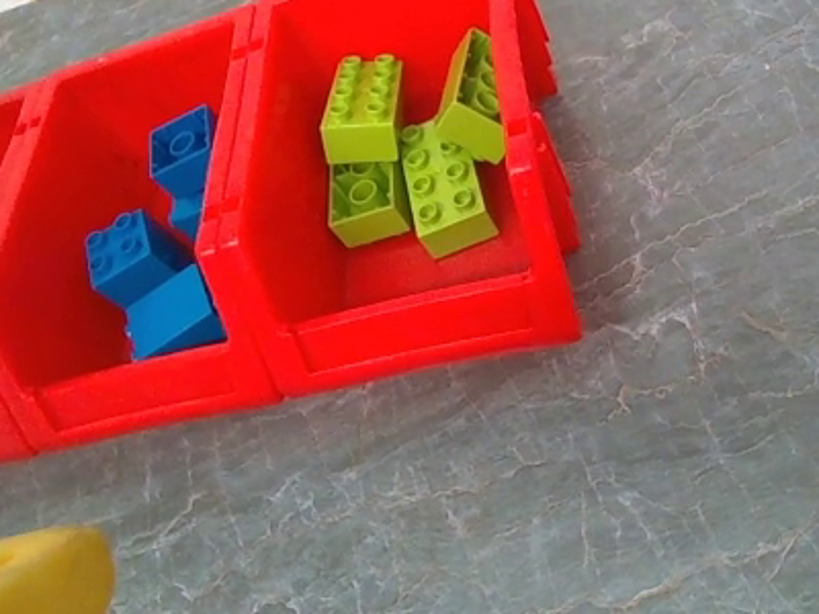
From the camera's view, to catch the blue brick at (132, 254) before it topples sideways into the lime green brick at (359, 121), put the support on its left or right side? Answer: right
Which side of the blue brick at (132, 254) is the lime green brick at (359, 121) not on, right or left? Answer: left
